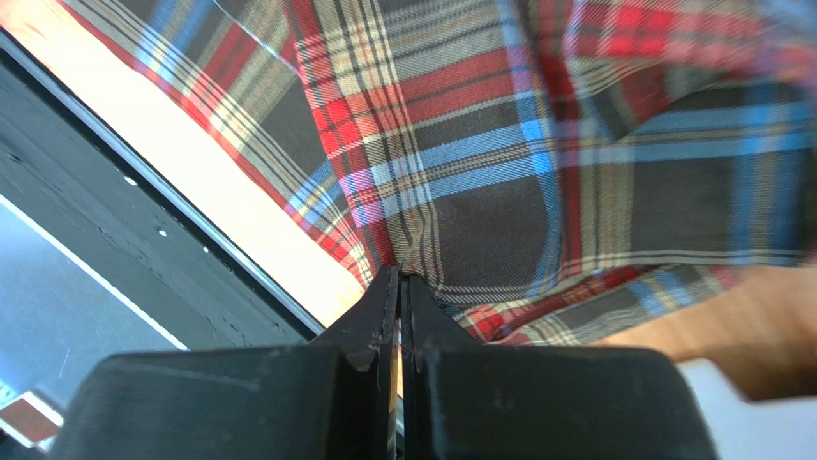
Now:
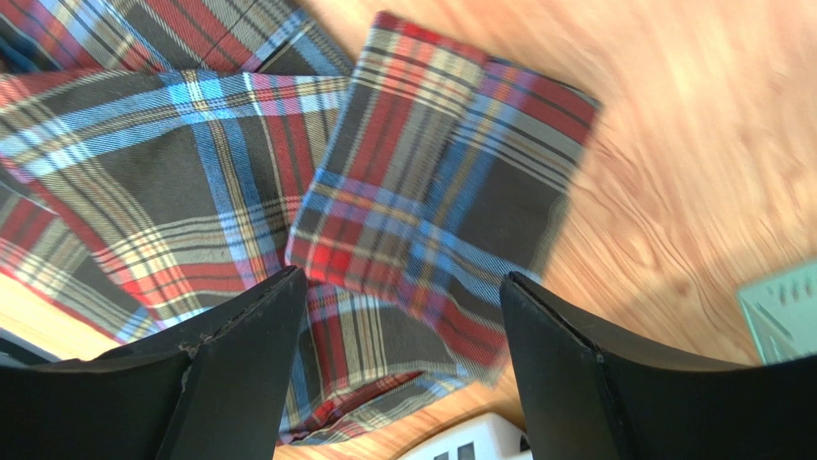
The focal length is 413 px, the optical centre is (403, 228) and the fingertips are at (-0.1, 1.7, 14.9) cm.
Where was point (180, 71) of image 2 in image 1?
out of view
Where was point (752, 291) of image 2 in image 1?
out of view
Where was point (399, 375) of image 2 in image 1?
[626, 273]
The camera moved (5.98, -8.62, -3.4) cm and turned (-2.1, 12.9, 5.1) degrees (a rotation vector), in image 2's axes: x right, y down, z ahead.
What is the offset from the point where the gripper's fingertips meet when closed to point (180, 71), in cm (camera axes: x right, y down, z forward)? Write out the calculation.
In image 1: out of view, so can't triangulate
Depth ≈ 17.4 cm
Right of the camera = (x - centre x) · depth / focal length = (180 - 403) · 17.4 / 413 = -9.4 cm
Down from the camera = (y - centre y) · depth / focal length = (71 - 228) · 17.4 / 413 = -6.6 cm
Offset = (right, down, depth) - fingertips = (-9.4, -6.6, 17.4) - (-0.1, 1.7, 14.9) = (-9.3, -8.3, 2.5) cm
If I closed now, would that point be between the fingertips? no
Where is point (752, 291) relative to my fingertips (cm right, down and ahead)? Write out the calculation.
In image 1: out of view, so can't triangulate
Depth ≈ 24.5 cm
Right of the camera ≈ 21.0 cm
Down from the camera ≈ 3.8 cm
Offset = (right, down, depth) - fingertips = (21.0, 3.8, 24.5) - (-0.1, 1.7, 14.9) = (21.1, 2.1, 9.6) cm
If I closed now, would that point be between the fingertips? no
